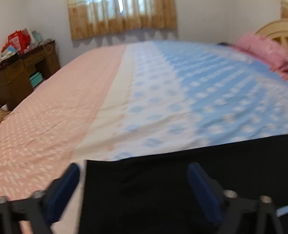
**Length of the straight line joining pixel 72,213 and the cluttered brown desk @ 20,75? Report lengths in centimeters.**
176.9

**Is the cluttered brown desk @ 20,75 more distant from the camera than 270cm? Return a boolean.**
False

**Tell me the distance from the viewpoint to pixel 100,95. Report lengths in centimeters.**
41.0

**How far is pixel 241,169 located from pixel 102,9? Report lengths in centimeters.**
223.7

